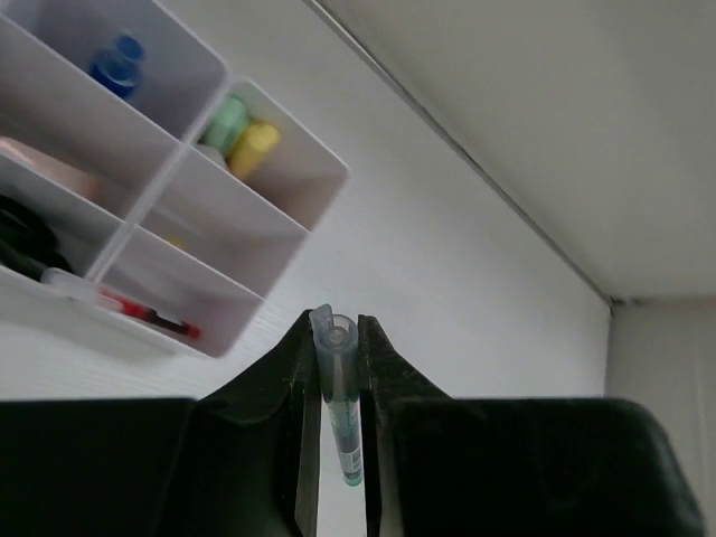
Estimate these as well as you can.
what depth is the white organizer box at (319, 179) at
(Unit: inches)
The depth of the white organizer box at (319, 179) is 12.4 inches.
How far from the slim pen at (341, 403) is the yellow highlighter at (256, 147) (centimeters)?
Taking depth into account, the yellow highlighter at (256, 147) and the slim pen at (341, 403) are 20.1 centimeters apart.
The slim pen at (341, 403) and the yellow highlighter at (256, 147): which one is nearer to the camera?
Of the yellow highlighter at (256, 147) and the slim pen at (341, 403), the one nearer the lens is the slim pen.
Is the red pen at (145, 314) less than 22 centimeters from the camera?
No.
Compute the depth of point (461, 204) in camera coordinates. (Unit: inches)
Seen from the camera, point (461, 204) lies at a depth of 24.1 inches.
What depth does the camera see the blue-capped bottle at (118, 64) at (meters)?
From where the picture was taken, the blue-capped bottle at (118, 64) is about 0.220 meters away.
